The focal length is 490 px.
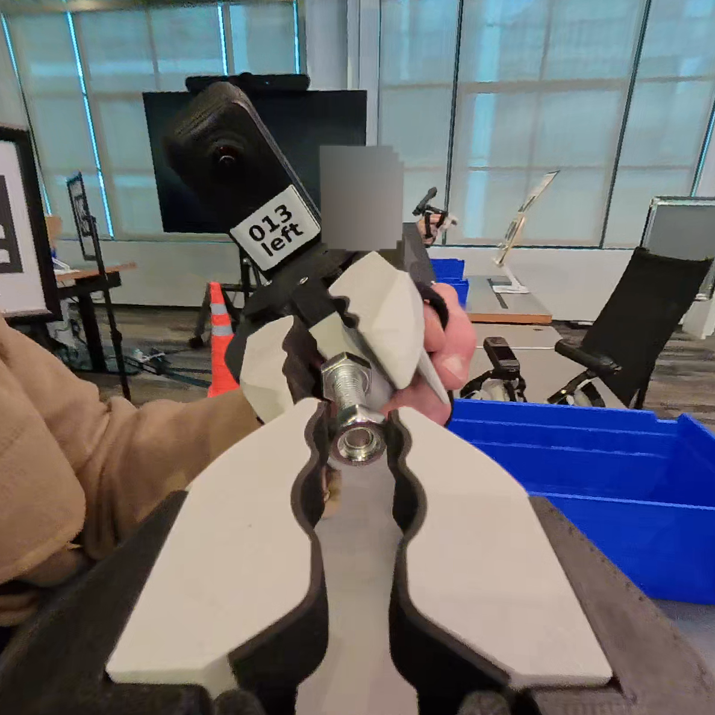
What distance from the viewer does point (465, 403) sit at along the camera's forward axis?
569mm

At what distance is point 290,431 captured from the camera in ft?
0.37

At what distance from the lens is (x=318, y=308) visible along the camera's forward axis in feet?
0.79

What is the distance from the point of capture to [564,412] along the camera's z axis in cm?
55.7

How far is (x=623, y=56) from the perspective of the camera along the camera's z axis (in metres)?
4.68

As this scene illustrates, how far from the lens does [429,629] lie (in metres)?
0.06

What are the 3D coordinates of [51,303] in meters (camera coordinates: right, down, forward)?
(-0.564, -0.082, 0.933)

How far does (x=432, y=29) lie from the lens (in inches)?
190.27

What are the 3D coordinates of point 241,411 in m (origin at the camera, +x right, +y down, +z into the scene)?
(-0.082, 0.044, 0.346)

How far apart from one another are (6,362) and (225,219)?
219 mm

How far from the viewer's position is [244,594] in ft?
0.23

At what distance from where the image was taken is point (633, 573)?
0.38 m

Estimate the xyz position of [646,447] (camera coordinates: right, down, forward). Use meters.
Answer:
(0.335, 0.111, 0.546)
